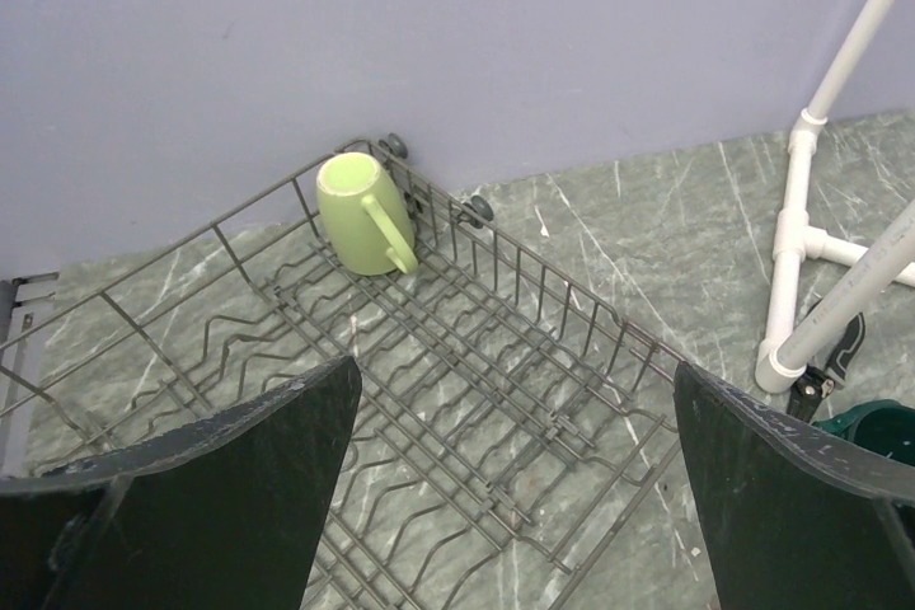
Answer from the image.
Q1. From the camera's view, which of right or left makes the statement 'the dark teal mug at <888, 428> lies to the ___ of the pale green mug at <361, 203>' untrue?
[A] left
[B] right
A1. A

Q2. In a per-half count of items, which half's total, right or left, does the dark teal mug at <888, 428> not add to?
[A] right
[B] left
A2. B

